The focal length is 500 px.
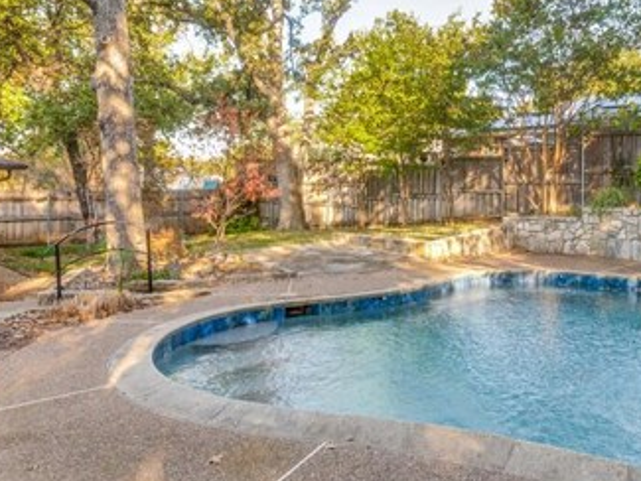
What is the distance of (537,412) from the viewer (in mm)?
4409

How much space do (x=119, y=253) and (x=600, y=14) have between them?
10271 millimetres

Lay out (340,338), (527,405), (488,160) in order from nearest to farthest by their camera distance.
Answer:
(527,405), (340,338), (488,160)

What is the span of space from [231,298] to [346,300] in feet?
5.20

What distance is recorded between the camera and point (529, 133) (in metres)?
12.1

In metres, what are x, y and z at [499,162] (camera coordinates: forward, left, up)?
(13.78, -5.37, 2.32)

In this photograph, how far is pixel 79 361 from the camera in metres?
4.98

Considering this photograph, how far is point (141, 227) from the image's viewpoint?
9.02 m

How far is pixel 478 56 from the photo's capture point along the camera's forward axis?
36.7 ft

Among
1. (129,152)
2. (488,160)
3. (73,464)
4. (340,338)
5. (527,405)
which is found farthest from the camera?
(488,160)

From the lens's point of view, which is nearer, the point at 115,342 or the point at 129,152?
the point at 115,342

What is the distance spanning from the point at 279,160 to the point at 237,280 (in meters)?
7.13

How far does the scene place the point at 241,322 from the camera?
697 centimetres

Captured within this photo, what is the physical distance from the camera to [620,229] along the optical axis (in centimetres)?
925

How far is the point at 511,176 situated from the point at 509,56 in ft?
13.3

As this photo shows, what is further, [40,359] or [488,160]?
[488,160]

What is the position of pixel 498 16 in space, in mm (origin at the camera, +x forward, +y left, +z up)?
(10649, -4180, 5237)

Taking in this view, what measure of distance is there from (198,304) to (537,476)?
17.6 ft

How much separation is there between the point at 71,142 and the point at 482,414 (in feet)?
45.9

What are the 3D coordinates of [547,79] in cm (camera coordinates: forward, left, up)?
(1026, -518, 366)

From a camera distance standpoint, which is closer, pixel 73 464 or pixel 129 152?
pixel 73 464

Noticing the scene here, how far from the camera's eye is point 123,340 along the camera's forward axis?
5.62m

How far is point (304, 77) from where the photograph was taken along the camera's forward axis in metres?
15.0
